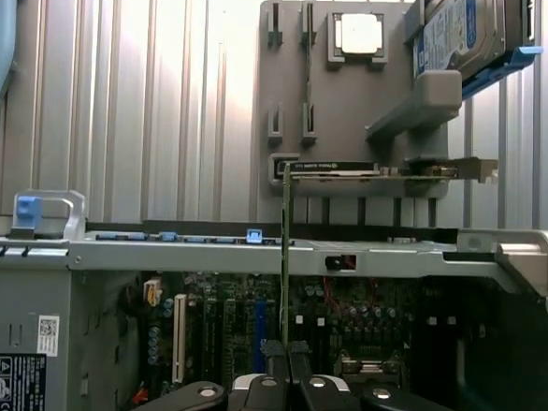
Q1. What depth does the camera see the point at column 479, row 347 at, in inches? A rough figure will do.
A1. 14 inches.

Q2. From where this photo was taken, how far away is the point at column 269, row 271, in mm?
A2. 232 millimetres.

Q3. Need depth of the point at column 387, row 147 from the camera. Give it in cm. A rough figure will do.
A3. 41 centimetres.

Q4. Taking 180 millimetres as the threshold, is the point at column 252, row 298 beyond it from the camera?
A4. Yes.

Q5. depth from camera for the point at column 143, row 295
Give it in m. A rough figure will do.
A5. 0.35 metres.

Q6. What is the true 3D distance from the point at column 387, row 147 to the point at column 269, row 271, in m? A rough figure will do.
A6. 0.24 metres.

